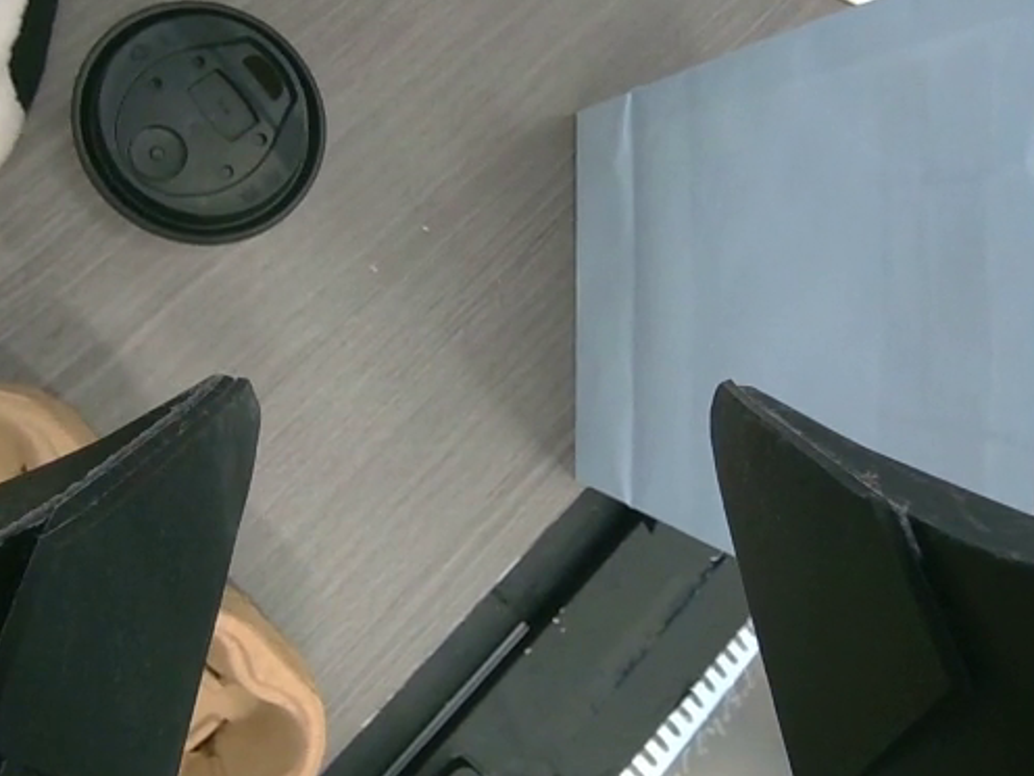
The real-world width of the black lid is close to 0.087 metres.
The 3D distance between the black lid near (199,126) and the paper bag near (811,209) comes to 0.223 metres.
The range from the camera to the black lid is 0.288 metres.
